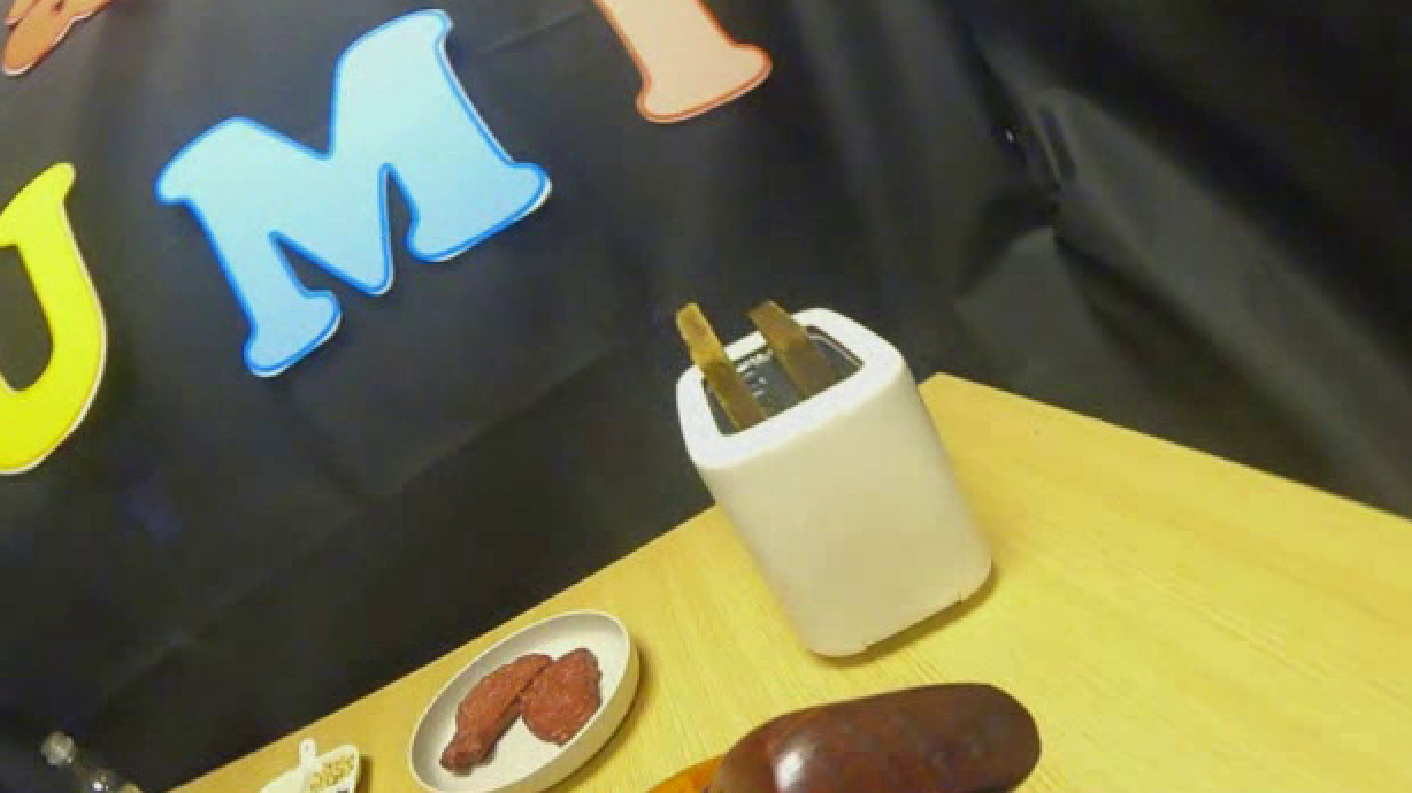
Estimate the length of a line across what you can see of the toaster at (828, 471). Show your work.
True size ≈ 11.3 cm
Edge pixels: (732, 520), (931, 420)
Apparent size = √((931 - 732)² + (520 - 420)²) = 223 px
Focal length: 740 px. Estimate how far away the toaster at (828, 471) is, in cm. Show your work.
Depth = focal length × true size / apparent size = 740 × 11.3 / 223 = 37.5 cm
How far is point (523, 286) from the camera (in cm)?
70.0
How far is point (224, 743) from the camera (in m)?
0.638
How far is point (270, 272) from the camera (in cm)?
60.4
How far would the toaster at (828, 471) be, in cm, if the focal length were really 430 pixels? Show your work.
Depth = focal length × true size / apparent size = 430 × 11.3 / 223 = 21.8 cm
